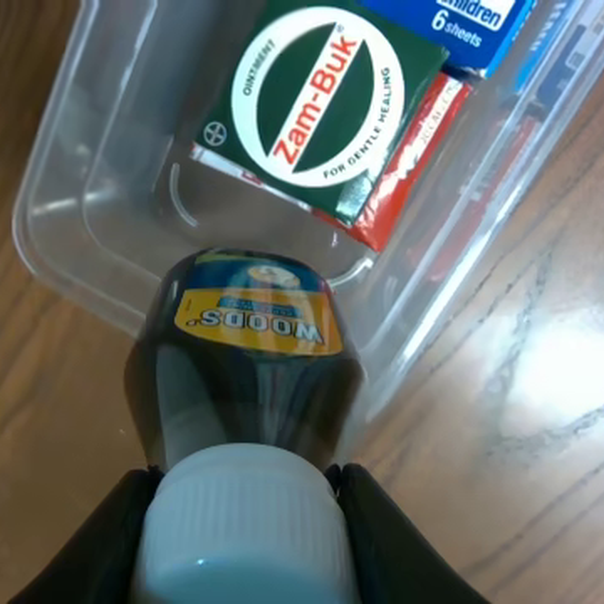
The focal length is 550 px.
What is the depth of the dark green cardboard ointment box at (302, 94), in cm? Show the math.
Actual size ≈ 6.2 cm
Opposite edges: (238, 61), (397, 145)
Apparent size = √((397 - 238)² + (145 - 61)²) = 180 px
Distance = focal length × actual size / apparent size = 550 × 6.2 / 180 = 18.9 cm
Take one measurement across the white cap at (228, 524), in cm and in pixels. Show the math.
Actual size ≈ 2.8 cm
Opposite edges: (145, 524), (344, 524)
Apparent size = 344 - 145 = 199 px
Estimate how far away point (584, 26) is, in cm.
21.4
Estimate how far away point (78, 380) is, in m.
0.297
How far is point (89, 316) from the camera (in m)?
0.287
